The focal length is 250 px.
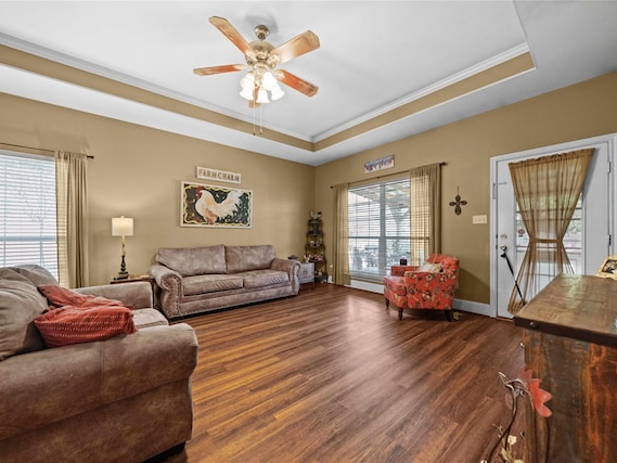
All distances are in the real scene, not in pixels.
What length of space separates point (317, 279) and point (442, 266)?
2.77 metres

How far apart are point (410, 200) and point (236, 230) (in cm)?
313

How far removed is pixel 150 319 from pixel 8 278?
33.1 inches

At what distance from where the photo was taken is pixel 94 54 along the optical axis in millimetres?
2613

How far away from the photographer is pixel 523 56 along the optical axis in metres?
2.68

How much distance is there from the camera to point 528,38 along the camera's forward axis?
2266mm

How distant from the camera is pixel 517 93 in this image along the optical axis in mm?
3061

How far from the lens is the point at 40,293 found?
4.81 ft

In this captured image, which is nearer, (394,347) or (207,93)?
(394,347)

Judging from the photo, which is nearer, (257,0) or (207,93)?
(257,0)

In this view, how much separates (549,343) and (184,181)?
452 cm

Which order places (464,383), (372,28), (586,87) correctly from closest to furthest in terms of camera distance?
(464,383)
(372,28)
(586,87)

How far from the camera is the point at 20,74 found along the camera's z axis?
246 centimetres

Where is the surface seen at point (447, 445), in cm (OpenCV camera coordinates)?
(72, 112, 136)

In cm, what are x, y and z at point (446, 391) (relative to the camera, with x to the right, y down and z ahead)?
(95, 111, 181)

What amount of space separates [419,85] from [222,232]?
377 centimetres

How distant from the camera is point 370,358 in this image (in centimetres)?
225

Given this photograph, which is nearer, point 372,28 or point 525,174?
point 372,28

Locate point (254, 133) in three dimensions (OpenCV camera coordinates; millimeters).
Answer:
(-919, -1626, 4191)

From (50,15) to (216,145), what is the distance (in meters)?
2.47

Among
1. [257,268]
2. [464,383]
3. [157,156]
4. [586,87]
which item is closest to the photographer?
[464,383]

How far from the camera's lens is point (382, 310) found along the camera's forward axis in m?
3.67

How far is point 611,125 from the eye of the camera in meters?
2.71
